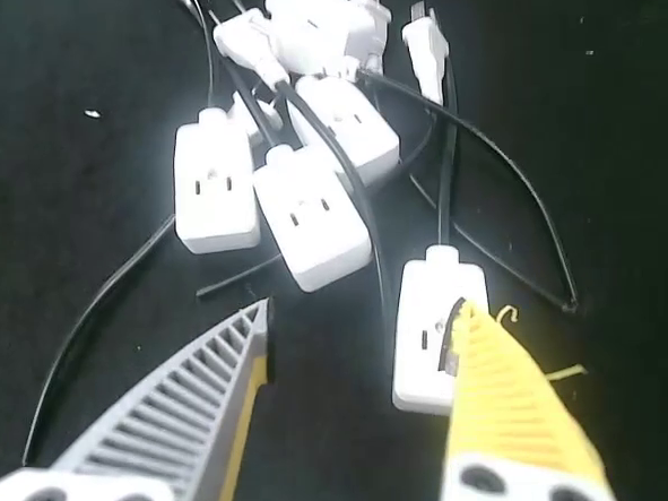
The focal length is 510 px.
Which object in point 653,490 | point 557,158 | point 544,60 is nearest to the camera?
point 653,490

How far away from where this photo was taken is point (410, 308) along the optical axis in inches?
6.80

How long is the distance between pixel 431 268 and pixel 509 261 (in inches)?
1.49

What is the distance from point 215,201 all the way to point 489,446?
0.431ft

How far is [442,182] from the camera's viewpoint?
0.215 m

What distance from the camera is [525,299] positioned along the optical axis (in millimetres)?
192

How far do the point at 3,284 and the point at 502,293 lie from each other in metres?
0.200

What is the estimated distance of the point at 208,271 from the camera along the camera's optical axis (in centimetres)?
20.6

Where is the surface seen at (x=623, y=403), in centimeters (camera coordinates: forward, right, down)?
(17.5, 9.6, 5.1)

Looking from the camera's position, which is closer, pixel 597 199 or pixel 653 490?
pixel 653 490

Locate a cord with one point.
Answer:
(84, 319)

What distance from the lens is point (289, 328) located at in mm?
194

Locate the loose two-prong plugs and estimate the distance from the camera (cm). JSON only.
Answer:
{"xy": [428, 46], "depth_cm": 22.7}

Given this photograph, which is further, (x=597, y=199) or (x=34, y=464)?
(x=597, y=199)

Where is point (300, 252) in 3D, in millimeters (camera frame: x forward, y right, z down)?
(172, -11, 1)

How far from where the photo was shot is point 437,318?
0.557ft

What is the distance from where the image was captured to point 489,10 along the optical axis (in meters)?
0.258

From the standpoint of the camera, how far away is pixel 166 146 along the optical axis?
9.29 inches

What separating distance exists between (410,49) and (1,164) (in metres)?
0.198
